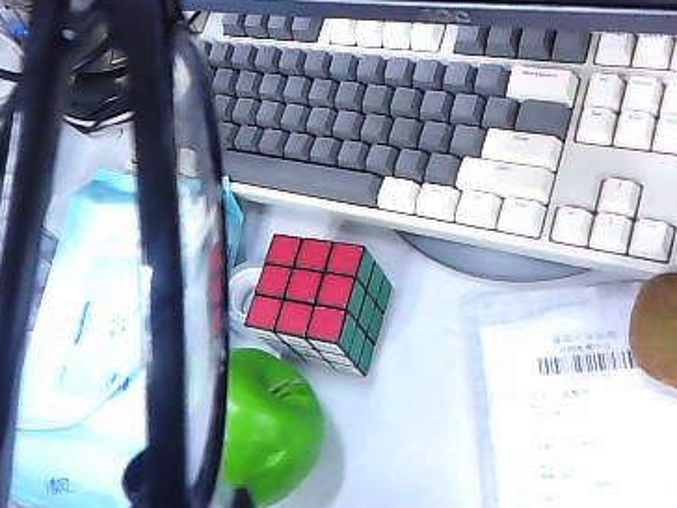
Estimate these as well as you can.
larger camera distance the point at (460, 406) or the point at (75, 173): The point at (75, 173)
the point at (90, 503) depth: 19.0 in
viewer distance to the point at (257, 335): 19.1 in
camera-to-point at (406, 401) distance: 19.0 in
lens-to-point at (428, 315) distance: 19.7 in
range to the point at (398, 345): 19.6 in
